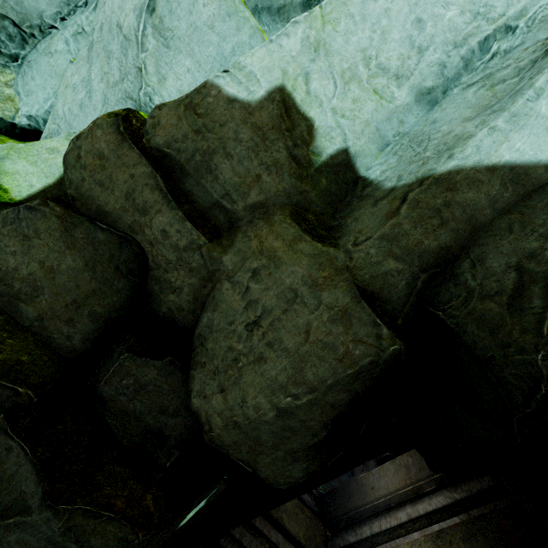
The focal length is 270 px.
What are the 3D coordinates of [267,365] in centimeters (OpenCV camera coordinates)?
(-4, 61, 183)

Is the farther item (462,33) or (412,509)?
(412,509)

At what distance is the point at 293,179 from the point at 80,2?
189 inches

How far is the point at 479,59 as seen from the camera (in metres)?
1.82

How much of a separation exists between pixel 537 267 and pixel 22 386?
313 centimetres

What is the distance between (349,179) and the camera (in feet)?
6.75

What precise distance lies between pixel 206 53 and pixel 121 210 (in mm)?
2011

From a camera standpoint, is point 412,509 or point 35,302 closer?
point 35,302

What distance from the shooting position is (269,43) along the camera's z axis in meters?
1.95

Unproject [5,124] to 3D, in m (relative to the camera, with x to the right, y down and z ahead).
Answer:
(-3.90, -2.17, 3.98)

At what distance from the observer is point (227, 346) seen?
198 cm

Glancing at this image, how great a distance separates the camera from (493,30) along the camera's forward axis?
174cm

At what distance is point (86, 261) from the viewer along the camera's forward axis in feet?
6.77

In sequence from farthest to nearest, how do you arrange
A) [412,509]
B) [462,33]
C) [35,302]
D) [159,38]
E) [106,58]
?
[412,509]
[106,58]
[159,38]
[35,302]
[462,33]

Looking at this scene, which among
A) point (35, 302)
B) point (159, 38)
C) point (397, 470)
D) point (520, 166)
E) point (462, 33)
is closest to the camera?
point (520, 166)

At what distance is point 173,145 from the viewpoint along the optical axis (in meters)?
2.00

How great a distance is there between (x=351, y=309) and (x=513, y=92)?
1.53 meters

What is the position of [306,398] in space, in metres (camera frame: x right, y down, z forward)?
(0.20, 0.77, 1.70)

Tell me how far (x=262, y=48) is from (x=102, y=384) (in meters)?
2.81

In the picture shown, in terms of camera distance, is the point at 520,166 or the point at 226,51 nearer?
the point at 520,166

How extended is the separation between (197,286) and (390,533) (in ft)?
17.7

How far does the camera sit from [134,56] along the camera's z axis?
9.21ft

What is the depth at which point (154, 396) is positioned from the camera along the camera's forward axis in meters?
2.20
